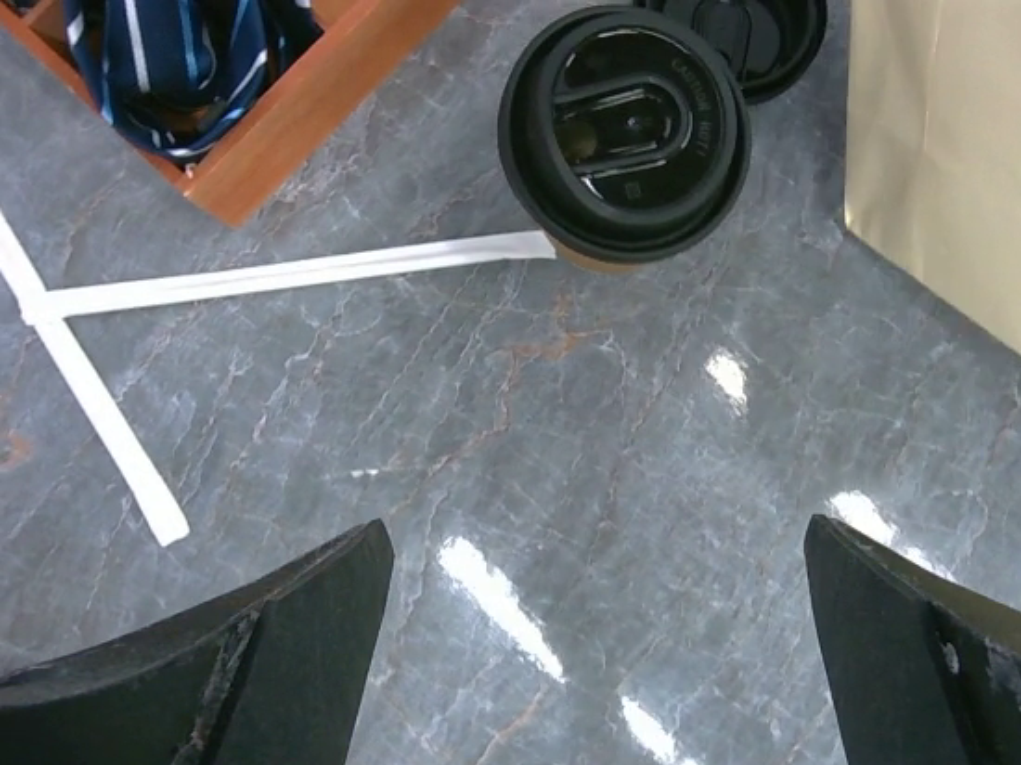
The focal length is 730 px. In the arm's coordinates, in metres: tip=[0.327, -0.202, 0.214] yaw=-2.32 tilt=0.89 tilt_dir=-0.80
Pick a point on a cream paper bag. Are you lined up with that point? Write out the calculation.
Cream paper bag: pixel (1016, 153)
Where the gripper would land if lowered straight down: (580, 490)
Offset right in the picture ≈ 0.148 m
Offset up in the picture ≈ 0.118 m
Picture right, in the arm's axes = (cos(yaw), sin(yaw)) = (cos(-2.32), sin(-2.32)) = (-0.681, -0.732)
Picture up, in the arm's axes = (-sin(yaw), cos(yaw)) = (0.732, -0.681)
Move = offset right × picture right + offset up × picture up = 0.148 × (-0.681, -0.732) + 0.118 × (0.732, -0.681) = (-0.014, -0.189) m
Goal = tip + move = (0.327, -0.202) + (-0.014, -0.189) = (0.313, -0.391) m
Length of the move = √((-0.014)² + (-0.189)²) = 0.190 m
Lined up (within 0.02 m)? 0.190 ≥ 0.02, so no
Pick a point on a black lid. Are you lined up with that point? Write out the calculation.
Black lid: pixel (769, 38)
Where the gripper would land if lowered straight down: (580, 490)
Offset right in the picture ≈ 0.093 m
Offset up in the picture ≈ 0.217 m
Picture right, in the arm's axes = (cos(yaw), sin(yaw)) = (cos(-2.32), sin(-2.32)) = (-0.681, -0.732)
Picture up, in the arm's axes = (-sin(yaw), cos(yaw)) = (0.732, -0.681)
Move = offset right × picture right + offset up × picture up = 0.093 × (-0.681, -0.732) + 0.217 × (0.732, -0.681) = (0.096, -0.216) m
Goal = tip + move = (0.327, -0.202) + (0.096, -0.216) = (0.423, -0.418) m
Length of the move = √(0.096² + (-0.216)²) = 0.236 m
Lined up (within 0.02 m)? 0.236 ≥ 0.02, so no
